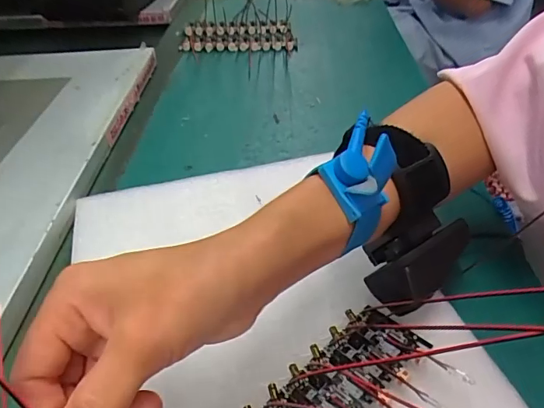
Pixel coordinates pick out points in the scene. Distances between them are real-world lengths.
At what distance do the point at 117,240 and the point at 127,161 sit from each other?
117 millimetres

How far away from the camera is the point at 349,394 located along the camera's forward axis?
9.03 inches

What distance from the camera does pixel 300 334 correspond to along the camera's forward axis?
0.261 m

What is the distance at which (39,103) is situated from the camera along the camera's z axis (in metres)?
0.583

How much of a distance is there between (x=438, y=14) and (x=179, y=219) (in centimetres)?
88.9

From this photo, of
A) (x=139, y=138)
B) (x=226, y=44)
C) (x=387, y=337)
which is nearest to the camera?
(x=387, y=337)

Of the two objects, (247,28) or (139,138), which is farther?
(247,28)

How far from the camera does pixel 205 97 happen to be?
1.727 feet

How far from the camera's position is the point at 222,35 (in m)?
0.673

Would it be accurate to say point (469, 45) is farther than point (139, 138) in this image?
Yes

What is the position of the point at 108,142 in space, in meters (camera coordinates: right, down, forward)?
(-0.154, -0.058, 0.434)

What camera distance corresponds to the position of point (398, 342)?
9.93 inches

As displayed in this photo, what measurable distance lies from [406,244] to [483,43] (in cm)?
96.5

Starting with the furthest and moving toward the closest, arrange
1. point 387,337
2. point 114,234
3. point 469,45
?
point 469,45, point 114,234, point 387,337

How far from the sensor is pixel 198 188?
373mm

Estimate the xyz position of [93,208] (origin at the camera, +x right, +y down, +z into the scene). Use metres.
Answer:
(-0.137, 0.003, 0.355)

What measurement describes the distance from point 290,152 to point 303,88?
14.3 cm

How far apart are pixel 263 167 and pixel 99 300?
0.238m

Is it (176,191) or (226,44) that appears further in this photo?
(226,44)

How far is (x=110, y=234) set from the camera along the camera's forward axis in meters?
0.337

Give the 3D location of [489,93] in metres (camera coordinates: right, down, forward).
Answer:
(0.121, -0.062, 0.259)

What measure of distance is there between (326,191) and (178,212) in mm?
164

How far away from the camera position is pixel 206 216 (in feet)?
1.136
